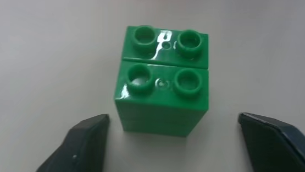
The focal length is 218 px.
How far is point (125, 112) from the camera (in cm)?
8.5
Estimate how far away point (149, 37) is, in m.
0.086
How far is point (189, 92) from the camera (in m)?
0.072
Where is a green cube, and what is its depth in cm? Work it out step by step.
Location: (164, 88)
Edges: (117, 76), (208, 85)
Size in pixels = √((208 - 117)² + (85 - 76)²) = 91 px
Actual size ≈ 3.2 cm
Distance = focal length × actual size / size in pixels = 218 × 3.2 / 91 = 7.7 cm
